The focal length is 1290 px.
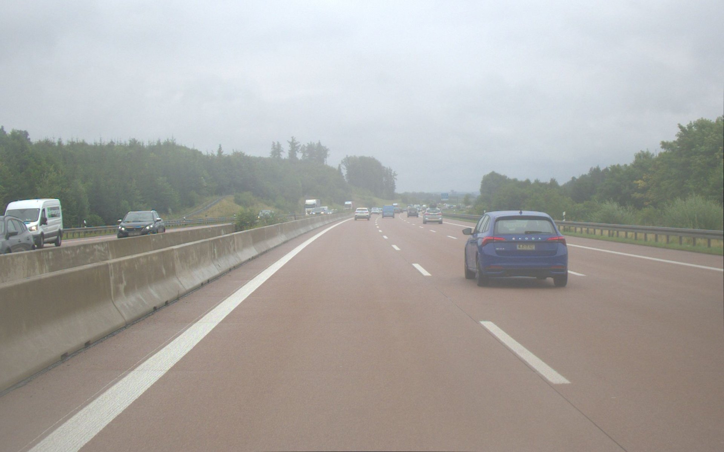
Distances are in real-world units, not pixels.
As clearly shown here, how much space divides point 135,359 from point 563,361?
4.32 m

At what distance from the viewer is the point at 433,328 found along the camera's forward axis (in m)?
16.5

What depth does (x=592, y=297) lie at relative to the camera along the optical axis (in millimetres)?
22655

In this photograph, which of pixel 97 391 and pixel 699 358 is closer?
pixel 97 391

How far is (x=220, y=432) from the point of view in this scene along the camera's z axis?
873 centimetres

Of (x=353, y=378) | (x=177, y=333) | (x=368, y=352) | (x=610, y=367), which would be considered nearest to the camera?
(x=353, y=378)

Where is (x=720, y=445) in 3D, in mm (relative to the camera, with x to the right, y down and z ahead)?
(2382, 1467, 8517)

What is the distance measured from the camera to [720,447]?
27.3ft

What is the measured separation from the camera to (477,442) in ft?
27.9

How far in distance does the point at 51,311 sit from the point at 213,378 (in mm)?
1927

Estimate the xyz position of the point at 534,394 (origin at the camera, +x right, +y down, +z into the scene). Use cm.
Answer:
(145, 143, 1071)

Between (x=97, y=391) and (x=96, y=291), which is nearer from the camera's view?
(x=97, y=391)

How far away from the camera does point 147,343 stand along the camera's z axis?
1455 cm

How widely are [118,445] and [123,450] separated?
0.14 meters

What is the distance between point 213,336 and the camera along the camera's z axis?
50.1ft

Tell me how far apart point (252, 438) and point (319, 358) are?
4.49 meters

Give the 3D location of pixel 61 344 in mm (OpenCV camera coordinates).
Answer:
(-2886, 1181, 12509)

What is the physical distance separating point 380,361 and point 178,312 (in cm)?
646

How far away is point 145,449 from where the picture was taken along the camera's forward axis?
8.26 metres

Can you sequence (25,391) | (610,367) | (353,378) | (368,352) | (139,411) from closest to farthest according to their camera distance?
(139,411) < (25,391) < (353,378) < (610,367) < (368,352)

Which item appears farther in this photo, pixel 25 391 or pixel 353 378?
pixel 353 378

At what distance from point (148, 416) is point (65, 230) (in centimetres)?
5819

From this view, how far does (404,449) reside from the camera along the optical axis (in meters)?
8.23
